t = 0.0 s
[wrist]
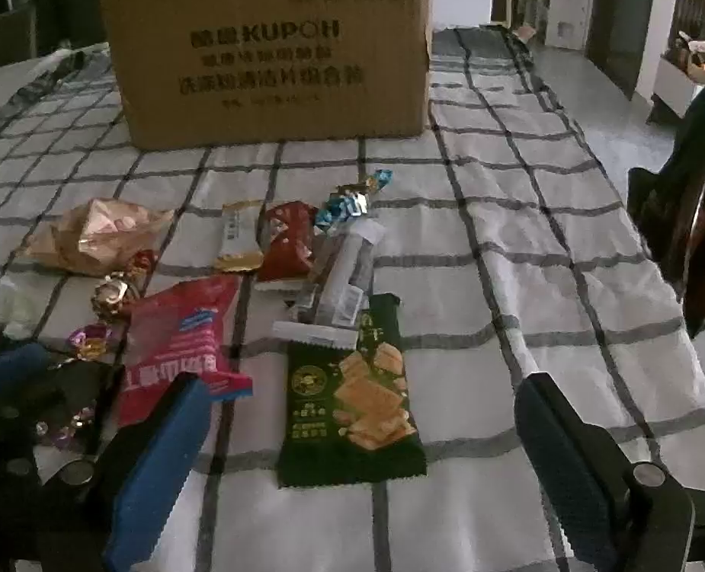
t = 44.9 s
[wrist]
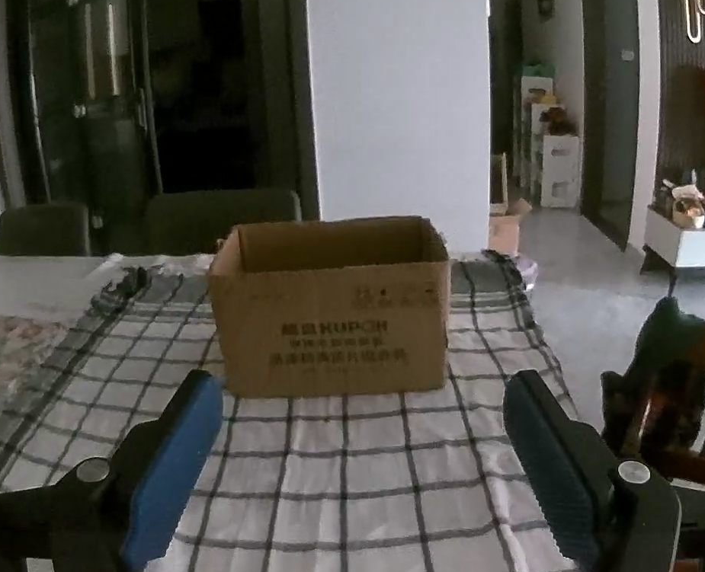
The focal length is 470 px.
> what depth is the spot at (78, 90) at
1.638 metres or so.
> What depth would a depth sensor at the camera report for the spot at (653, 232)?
2.113 metres.
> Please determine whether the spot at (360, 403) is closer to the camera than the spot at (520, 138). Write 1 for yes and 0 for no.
1
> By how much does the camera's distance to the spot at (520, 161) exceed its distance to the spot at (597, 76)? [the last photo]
Close to 0.832 metres.
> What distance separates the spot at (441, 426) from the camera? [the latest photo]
The spot at (441, 426) sits about 0.438 metres away.
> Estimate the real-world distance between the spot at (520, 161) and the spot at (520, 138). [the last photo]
Approximately 0.201 metres.
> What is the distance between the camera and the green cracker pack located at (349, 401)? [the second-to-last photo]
About 0.172 metres from the camera.
